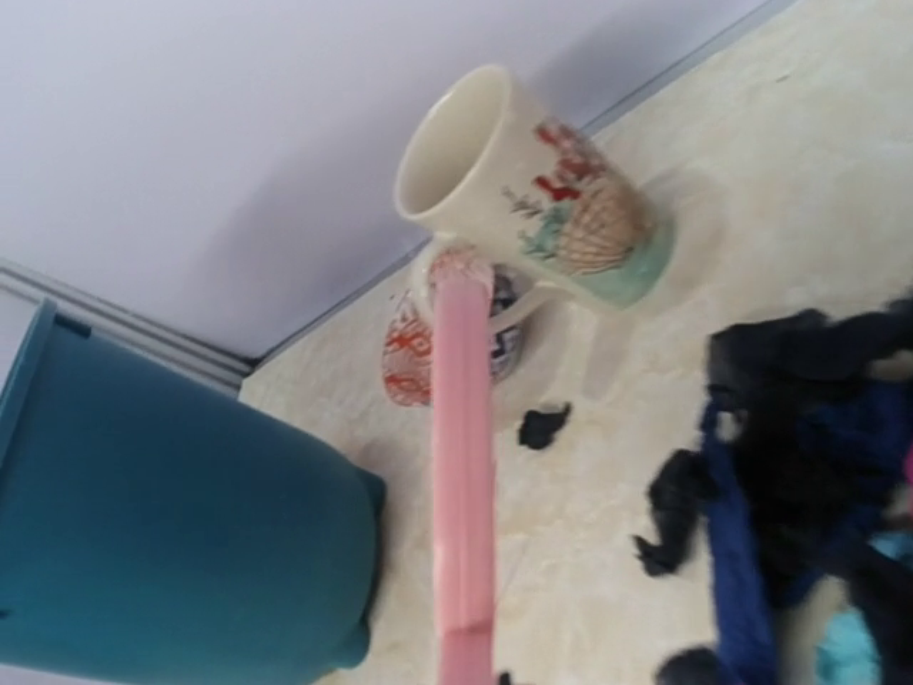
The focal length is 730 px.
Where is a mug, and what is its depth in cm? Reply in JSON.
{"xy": [535, 200], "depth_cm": 35.0}
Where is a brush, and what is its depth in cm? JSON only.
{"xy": [460, 471], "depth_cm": 11.1}
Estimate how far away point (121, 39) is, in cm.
51.6
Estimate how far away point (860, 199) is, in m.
0.315
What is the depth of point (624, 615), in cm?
33.2
